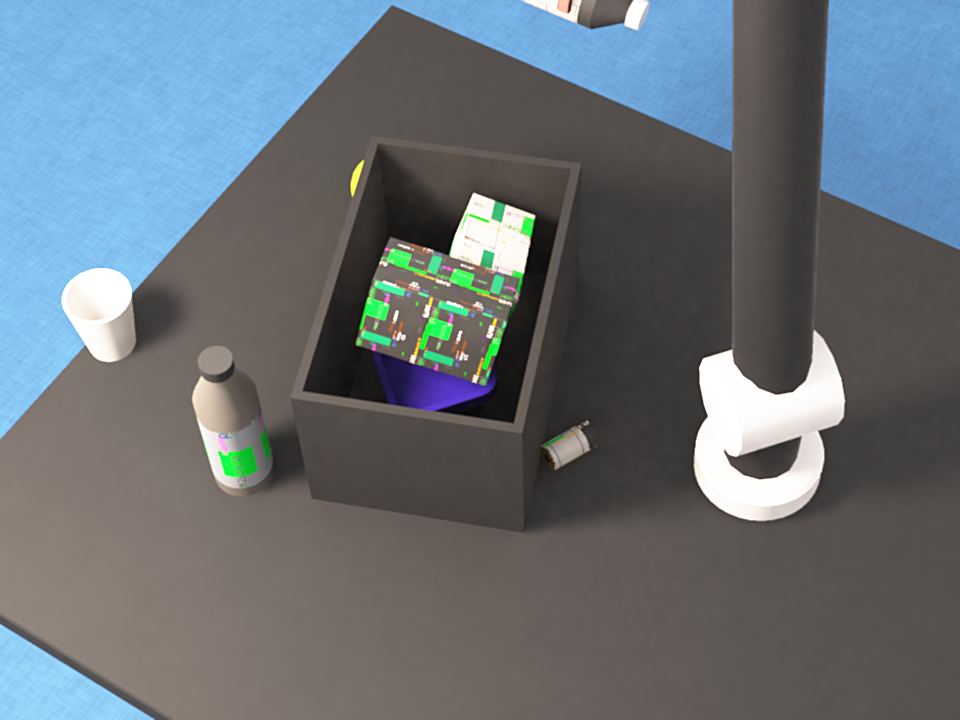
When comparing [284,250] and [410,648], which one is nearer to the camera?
[410,648]

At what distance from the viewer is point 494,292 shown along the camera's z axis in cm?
155.6

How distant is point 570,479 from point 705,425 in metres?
0.13

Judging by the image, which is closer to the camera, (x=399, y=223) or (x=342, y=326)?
(x=342, y=326)

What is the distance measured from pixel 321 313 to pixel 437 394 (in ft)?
0.48

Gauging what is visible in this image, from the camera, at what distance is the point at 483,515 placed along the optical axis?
1.61 meters

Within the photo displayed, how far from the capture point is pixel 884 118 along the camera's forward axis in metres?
2.84

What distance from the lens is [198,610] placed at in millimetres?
1592

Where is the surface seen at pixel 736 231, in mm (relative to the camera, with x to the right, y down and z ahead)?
(203, -102, 1413)

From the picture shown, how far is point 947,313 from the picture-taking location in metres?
1.75

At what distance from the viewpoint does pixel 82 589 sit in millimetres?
1608

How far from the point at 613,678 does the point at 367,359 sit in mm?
406

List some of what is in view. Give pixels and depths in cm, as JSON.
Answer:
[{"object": "cup", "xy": [102, 312], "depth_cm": 175.6}, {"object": "battery", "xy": [570, 445], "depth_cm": 165.0}]

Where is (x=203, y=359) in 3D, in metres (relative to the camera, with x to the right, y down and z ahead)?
(-0.236, 0.000, 1.525)

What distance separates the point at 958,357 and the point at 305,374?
64.1 cm

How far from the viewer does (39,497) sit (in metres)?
1.66

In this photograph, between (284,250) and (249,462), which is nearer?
(249,462)

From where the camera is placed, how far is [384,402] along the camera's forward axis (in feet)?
5.61
